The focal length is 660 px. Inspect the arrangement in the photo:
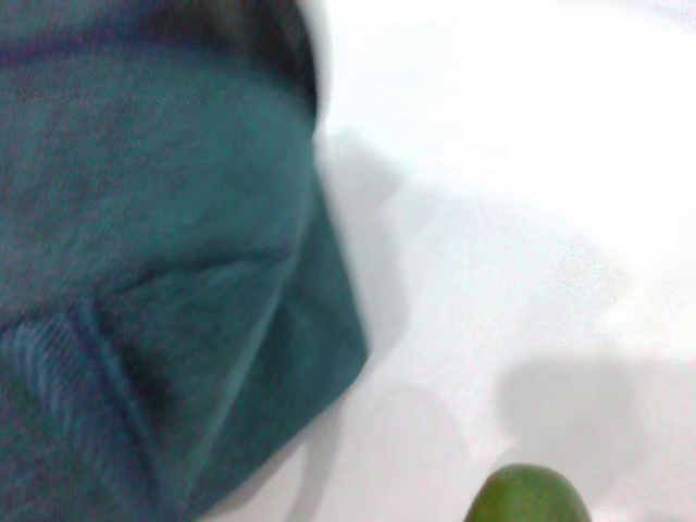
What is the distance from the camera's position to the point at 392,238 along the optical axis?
0.333 meters

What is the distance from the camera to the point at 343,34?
0.408 metres

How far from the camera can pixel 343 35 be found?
0.408 m

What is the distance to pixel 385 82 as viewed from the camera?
381 millimetres

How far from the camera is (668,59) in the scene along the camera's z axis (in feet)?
1.072

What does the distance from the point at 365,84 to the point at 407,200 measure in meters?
0.089

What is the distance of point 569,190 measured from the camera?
12.40 inches

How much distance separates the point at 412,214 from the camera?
0.335 meters

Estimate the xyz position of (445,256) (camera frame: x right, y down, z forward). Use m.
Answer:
(0.044, -0.003, 0.319)

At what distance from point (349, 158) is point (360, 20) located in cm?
10.0

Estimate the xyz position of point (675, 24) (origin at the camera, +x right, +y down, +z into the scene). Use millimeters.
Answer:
(159, -119, 330)

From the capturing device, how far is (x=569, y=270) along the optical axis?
302 millimetres

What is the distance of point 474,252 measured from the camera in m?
0.315

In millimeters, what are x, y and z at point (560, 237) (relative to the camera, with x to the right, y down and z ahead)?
(95, -12, 306)
